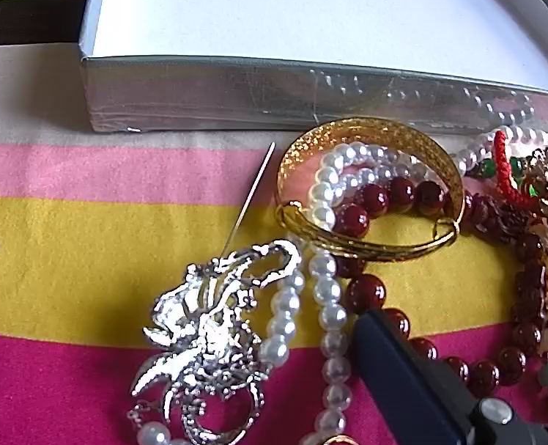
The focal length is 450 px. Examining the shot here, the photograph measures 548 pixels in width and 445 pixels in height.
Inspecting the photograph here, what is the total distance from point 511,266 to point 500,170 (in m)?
0.034

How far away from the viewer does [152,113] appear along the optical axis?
0.459ft

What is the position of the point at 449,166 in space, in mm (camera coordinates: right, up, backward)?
(60, 17, -144)

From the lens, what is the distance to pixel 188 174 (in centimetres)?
14.3

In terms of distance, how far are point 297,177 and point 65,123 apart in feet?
0.275

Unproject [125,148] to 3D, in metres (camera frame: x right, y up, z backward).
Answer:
(-0.049, 0.025, -0.144)

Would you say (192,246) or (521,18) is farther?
(521,18)

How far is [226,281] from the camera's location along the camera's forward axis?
0.365ft

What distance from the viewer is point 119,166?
0.140 m

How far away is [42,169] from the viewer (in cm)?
13.3

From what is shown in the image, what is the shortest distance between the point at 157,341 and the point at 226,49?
127mm

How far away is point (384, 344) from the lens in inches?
4.00

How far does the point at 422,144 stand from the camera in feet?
0.491

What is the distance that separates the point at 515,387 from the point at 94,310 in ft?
0.431

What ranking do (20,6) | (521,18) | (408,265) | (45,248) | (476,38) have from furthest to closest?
(521,18), (476,38), (20,6), (408,265), (45,248)

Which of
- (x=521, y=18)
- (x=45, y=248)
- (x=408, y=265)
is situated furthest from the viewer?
(x=521, y=18)

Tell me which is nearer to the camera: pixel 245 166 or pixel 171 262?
pixel 171 262

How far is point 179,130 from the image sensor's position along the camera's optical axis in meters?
0.152

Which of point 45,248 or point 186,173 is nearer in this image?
point 45,248

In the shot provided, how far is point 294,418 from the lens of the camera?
0.358 ft

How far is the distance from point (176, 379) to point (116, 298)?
31mm

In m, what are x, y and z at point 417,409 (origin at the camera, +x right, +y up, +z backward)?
(0.032, -0.038, -0.086)

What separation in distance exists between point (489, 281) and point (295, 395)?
79 millimetres
